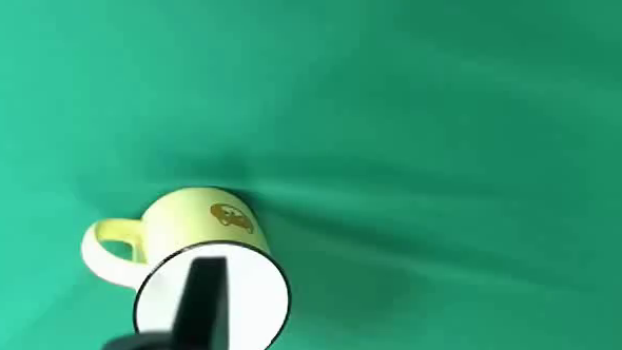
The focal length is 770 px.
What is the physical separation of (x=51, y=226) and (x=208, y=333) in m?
0.405

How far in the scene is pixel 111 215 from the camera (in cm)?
50.7

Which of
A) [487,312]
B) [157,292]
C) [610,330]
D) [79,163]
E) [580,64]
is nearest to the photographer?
[157,292]

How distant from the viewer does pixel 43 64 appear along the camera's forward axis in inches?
17.76

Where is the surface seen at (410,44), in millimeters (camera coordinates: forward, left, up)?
(507, -65, 85)

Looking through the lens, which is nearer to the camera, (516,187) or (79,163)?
(79,163)

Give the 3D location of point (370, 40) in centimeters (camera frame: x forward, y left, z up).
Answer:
(49.8, -3.8, 8.6)

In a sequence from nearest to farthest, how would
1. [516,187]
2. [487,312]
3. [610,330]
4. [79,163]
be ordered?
1. [79,163]
2. [516,187]
3. [487,312]
4. [610,330]

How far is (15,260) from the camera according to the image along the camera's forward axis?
0.504 m

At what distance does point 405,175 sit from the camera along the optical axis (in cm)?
55.2

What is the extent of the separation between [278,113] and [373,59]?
0.071 m

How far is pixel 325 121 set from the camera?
20.32 inches

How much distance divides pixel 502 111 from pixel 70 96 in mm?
292

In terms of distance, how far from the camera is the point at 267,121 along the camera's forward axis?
19.89 inches

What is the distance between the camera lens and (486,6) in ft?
1.670

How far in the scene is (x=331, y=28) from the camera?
48.8 cm

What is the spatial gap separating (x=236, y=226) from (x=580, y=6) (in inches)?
10.79

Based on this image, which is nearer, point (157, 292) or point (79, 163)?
point (157, 292)

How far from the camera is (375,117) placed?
1.720 feet

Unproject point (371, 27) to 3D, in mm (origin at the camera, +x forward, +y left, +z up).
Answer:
(495, -38, 93)

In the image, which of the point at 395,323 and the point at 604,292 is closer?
the point at 395,323

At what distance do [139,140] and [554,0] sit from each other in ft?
0.941

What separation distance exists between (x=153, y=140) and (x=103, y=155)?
3.2 cm
